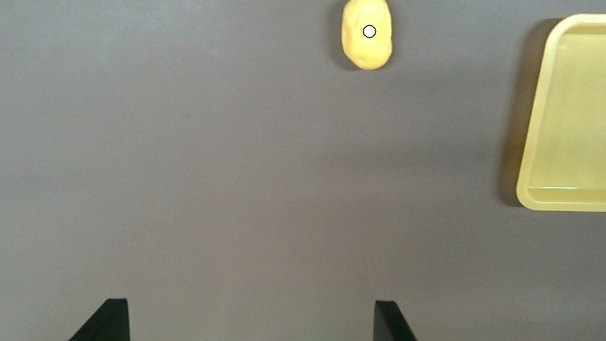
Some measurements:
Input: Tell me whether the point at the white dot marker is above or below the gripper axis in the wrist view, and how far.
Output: up 8 inches
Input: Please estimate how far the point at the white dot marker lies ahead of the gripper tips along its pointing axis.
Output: approx. 14 inches
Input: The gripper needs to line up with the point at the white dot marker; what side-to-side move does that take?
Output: right 5 inches
